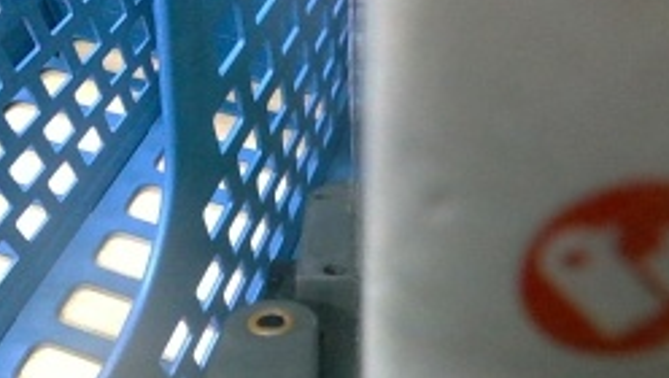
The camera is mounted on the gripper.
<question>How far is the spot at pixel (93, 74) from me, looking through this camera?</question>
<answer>That's 21.7 cm.</answer>
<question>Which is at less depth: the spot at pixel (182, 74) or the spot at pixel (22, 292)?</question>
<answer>I'd say the spot at pixel (182, 74).</answer>
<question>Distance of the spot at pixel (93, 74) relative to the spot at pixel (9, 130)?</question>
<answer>I'd say 4.3 cm.</answer>
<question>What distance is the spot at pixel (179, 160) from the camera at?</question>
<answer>About 11.5 cm from the camera.</answer>
